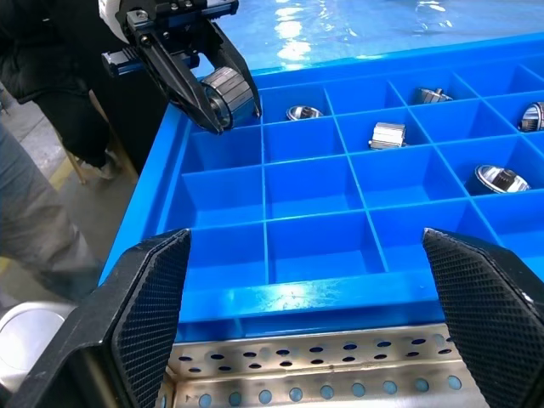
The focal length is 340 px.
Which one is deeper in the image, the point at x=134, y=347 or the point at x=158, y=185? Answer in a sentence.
The farther one is the point at x=158, y=185.

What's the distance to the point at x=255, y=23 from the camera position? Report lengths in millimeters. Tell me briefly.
Close to 558 millimeters.

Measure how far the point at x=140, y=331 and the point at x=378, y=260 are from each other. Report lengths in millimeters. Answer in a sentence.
It comes to 129 millimeters.

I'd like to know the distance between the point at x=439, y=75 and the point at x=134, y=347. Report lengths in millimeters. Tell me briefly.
approx 294 millimeters

